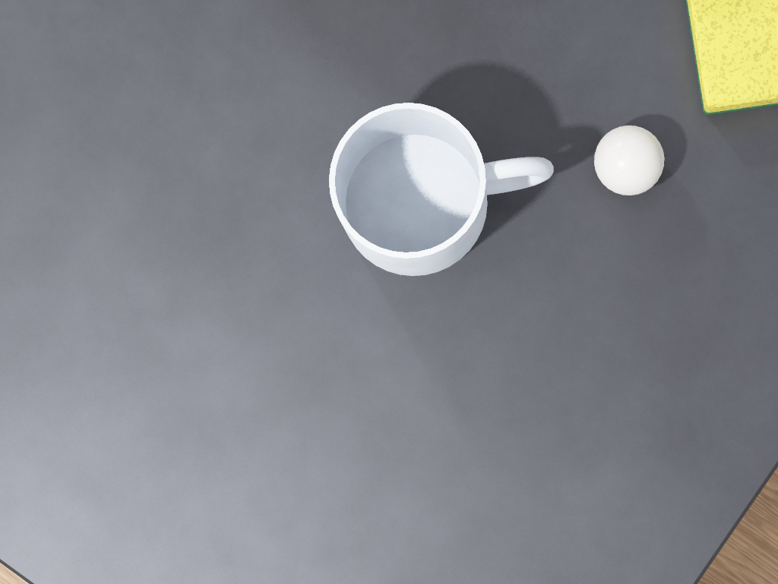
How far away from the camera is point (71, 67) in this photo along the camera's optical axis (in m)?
1.27

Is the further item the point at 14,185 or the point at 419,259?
the point at 14,185

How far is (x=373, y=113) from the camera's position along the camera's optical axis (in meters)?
1.17

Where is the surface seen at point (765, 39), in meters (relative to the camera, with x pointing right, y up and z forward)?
(0.205, 0.137, 1.223)

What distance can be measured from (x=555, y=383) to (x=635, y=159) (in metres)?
0.13

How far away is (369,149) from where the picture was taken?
1.24 meters

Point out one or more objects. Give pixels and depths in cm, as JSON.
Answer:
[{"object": "mug", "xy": [419, 187], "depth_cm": 124.5}]

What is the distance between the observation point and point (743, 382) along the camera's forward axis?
1.23 m

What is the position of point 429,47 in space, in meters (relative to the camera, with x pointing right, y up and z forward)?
(0.023, 0.137, 1.257)

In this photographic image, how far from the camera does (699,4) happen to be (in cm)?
122.7

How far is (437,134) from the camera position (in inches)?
48.63

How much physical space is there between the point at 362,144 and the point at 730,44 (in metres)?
0.21

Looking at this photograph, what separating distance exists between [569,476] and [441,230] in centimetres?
15.3

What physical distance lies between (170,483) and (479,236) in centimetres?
21.8

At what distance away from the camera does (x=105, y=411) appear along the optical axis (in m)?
1.25

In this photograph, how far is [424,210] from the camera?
124.4cm
